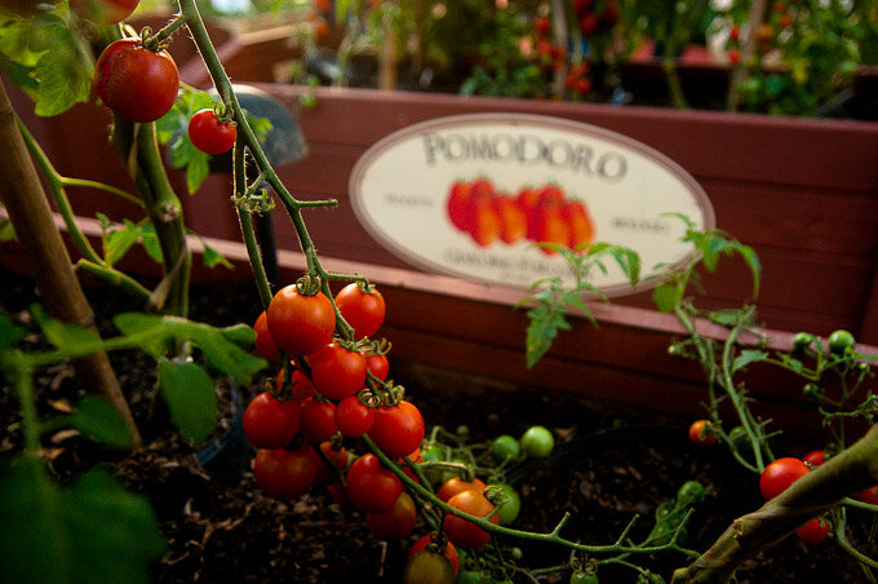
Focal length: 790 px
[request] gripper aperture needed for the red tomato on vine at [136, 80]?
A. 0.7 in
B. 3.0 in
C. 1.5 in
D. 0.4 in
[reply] C. 1.5 in
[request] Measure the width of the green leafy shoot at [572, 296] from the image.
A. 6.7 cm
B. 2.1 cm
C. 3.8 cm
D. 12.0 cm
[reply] A. 6.7 cm
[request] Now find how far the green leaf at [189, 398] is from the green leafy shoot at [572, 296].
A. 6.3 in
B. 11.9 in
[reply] B. 11.9 in
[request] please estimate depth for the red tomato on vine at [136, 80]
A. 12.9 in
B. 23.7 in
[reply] A. 12.9 in
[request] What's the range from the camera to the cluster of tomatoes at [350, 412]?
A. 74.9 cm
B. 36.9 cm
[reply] B. 36.9 cm
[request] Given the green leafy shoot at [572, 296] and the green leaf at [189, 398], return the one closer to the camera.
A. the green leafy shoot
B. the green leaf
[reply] B. the green leaf
